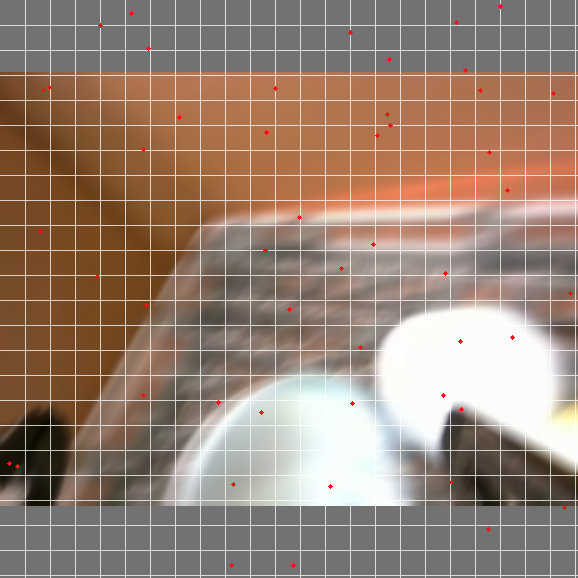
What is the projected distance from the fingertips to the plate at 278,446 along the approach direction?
4.8 inches.
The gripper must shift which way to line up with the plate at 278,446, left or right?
Right.
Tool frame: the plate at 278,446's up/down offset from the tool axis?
Down by 5.5 inches.
